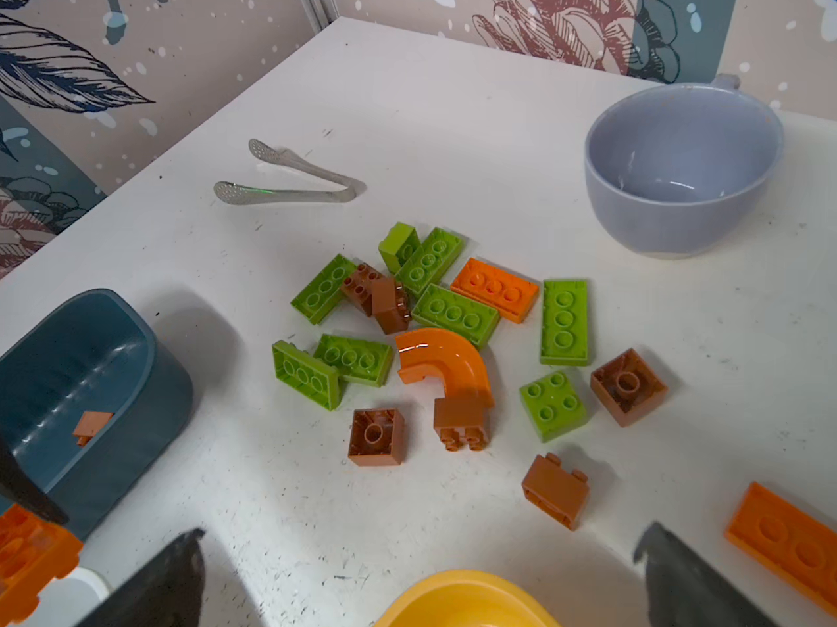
> After mirroring the image left-to-right, would the curved orange arch sit to the right or left of the grey-lavender cup?
right
> To crop away whatever lies beyond the grey-lavender cup, on the side opposite the curved orange arch, which edge of the image would you trim, right or left?
right
> Would you need to subtract from the flat long orange plate near column 814, row 562's x-coordinate to reach the centre's x?
yes
> Tearing strips off a print of this image starting at its top, which of the curved orange arch or the grey-lavender cup is torn away first?
the grey-lavender cup
> Scanning this photo from top to bottom, which of the curved orange arch or the grey-lavender cup do you reach last?
the curved orange arch
